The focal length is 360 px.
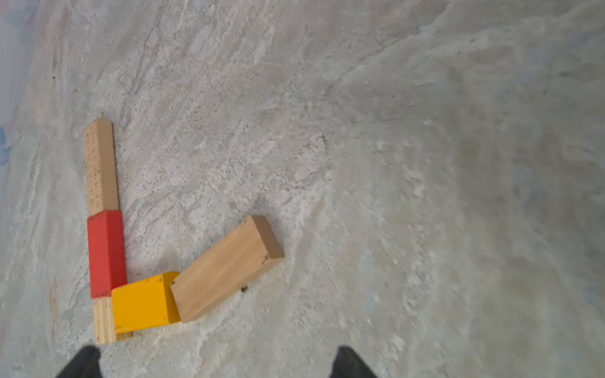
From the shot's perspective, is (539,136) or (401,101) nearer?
(539,136)

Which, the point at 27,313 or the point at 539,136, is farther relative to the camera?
the point at 27,313

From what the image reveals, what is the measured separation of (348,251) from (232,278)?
6.3 cm

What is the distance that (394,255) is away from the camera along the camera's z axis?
0.553ft

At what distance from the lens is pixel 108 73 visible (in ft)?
0.947

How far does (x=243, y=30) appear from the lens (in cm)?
21.6

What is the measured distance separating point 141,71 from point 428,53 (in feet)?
0.690

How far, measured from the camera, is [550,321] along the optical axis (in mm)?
145

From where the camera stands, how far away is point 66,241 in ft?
1.009

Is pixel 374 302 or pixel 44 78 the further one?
pixel 44 78

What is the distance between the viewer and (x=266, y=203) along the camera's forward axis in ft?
0.661

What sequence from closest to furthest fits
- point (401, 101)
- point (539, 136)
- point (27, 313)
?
point (539, 136), point (401, 101), point (27, 313)

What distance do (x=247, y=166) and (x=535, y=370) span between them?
14.3 centimetres

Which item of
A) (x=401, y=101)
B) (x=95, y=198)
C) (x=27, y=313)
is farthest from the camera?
(x=27, y=313)

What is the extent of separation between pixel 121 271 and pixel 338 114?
0.634ft

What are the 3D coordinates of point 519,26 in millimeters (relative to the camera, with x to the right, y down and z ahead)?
(78, -57, 152)

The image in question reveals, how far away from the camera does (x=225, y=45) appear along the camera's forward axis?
223mm

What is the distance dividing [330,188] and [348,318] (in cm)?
5.6

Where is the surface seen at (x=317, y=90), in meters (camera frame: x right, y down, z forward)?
(0.006, -0.048, 0.190)

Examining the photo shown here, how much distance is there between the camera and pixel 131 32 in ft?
0.903

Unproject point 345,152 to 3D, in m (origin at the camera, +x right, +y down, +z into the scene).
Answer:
(0.019, -0.017, 0.181)

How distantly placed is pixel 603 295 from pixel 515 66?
0.076m

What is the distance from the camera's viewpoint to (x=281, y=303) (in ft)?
0.633
